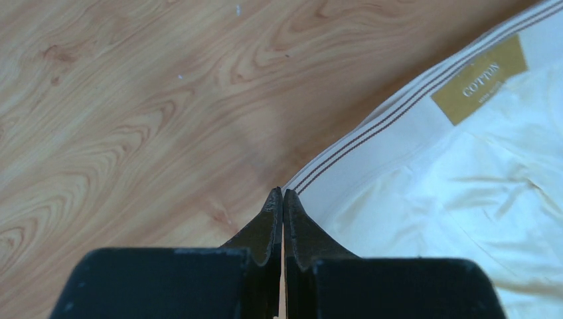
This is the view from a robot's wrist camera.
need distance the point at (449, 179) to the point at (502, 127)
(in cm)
4.9
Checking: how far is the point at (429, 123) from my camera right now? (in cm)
18.9
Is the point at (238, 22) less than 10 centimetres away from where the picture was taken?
no
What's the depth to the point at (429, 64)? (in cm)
19.8
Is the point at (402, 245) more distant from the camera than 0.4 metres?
no
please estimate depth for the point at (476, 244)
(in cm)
21.4
